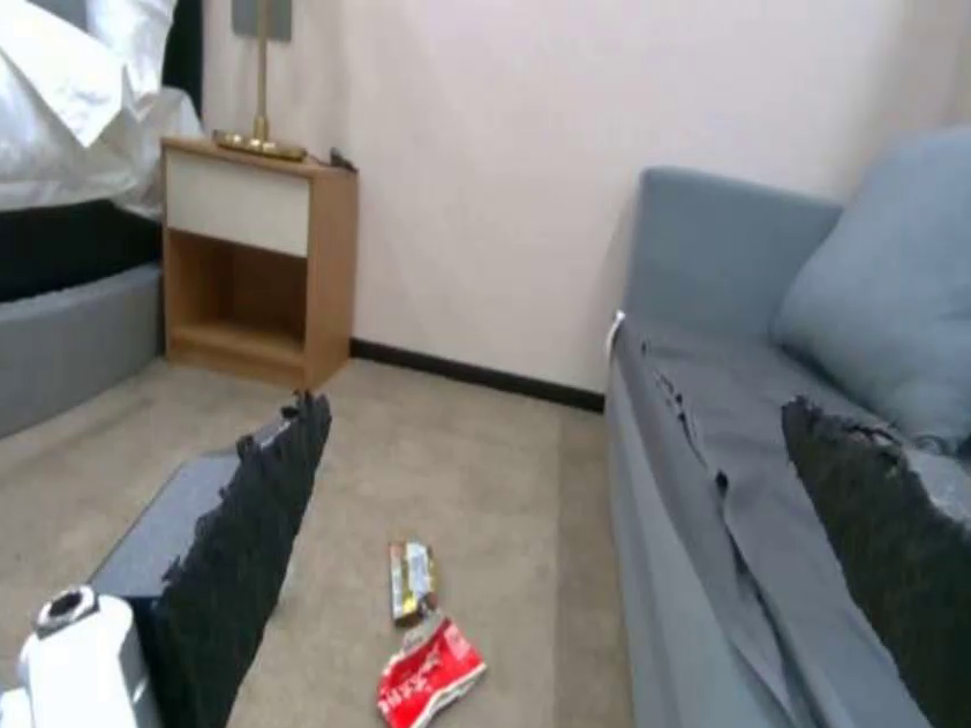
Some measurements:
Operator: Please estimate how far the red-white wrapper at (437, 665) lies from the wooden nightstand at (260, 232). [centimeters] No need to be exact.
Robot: 103cm
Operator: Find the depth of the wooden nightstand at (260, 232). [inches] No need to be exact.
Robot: 56in
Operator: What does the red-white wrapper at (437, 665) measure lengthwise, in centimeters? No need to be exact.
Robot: 15cm
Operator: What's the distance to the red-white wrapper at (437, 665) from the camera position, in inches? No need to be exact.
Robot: 31in
